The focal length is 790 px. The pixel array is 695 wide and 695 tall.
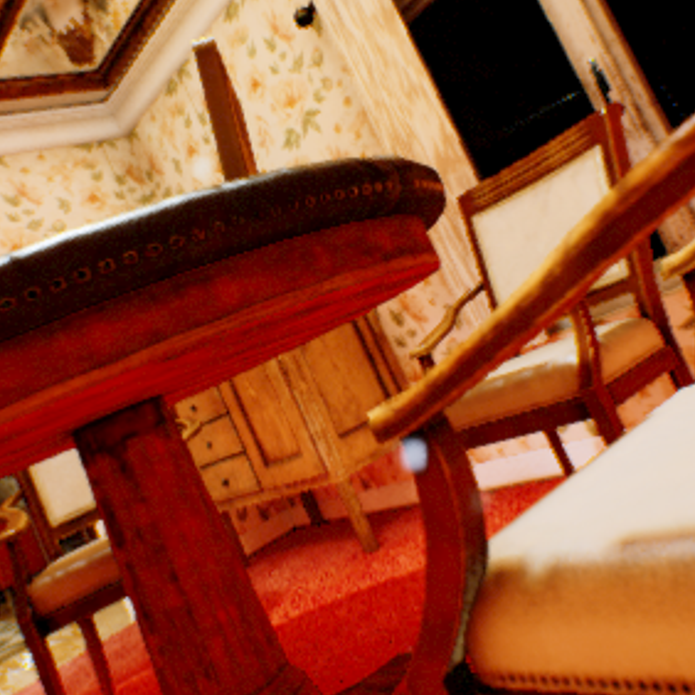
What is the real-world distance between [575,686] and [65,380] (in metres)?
0.64

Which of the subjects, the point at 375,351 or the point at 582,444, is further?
the point at 375,351

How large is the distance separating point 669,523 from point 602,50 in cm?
277

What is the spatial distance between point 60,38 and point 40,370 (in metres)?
3.90

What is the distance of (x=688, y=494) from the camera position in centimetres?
68

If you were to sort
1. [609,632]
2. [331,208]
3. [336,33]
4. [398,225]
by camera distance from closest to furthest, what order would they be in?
1. [609,632]
2. [331,208]
3. [398,225]
4. [336,33]

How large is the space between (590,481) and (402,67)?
9.56 feet

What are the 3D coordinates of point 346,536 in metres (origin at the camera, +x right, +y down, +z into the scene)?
(-0.03, 1.03, 4.47)

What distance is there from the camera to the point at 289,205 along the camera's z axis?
1046 millimetres

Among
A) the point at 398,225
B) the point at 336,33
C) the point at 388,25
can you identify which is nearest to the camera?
the point at 398,225

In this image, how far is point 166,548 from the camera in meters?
1.56

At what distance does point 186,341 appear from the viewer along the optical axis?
1.00m

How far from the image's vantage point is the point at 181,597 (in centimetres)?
156

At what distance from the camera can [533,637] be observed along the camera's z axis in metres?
0.70

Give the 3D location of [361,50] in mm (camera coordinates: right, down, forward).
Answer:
(53, -1373, 3543)

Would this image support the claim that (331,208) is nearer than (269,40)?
Yes

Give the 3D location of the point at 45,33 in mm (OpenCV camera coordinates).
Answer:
(-1656, -1722, 4083)

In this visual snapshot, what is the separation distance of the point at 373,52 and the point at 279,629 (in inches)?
98.9

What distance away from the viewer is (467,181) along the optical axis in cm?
338

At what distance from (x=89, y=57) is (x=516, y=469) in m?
3.37

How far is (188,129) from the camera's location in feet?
16.0

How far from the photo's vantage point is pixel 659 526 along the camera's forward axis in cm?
64

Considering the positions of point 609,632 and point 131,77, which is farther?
point 131,77
